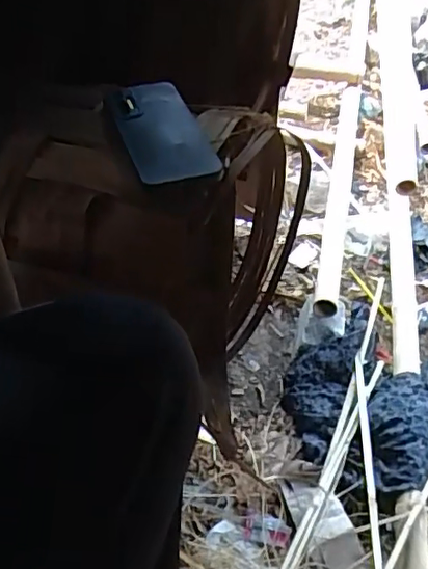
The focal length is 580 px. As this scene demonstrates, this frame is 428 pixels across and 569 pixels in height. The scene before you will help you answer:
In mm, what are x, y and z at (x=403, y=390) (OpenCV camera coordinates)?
(461, 261, 1438)

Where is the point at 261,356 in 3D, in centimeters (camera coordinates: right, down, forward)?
(13.3, 20.6, 165.4)

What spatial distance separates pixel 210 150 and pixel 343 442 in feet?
3.38

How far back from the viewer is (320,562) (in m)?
1.22

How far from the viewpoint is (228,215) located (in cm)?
54.5

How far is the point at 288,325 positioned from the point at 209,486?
2.015 feet

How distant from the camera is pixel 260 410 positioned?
4.976ft

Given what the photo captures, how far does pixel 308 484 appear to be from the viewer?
4.363ft

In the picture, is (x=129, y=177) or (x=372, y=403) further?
(x=372, y=403)

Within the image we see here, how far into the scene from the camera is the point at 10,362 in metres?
0.41

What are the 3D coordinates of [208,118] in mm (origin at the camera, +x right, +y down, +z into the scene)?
(-7, -178, 628)

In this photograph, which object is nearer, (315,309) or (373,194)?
(315,309)

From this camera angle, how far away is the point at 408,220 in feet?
7.32

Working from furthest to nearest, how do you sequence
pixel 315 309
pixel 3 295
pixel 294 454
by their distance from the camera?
1. pixel 315 309
2. pixel 294 454
3. pixel 3 295

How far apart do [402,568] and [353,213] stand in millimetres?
1358

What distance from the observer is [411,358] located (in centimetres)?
164.9

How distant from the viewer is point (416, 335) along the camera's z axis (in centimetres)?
174.7

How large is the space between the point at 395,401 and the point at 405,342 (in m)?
0.31

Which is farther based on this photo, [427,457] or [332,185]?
[332,185]

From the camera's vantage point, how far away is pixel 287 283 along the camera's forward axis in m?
1.88

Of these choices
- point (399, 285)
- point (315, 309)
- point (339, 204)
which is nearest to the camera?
point (315, 309)

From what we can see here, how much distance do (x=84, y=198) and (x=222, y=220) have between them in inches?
5.06

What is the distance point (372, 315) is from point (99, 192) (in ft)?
4.70
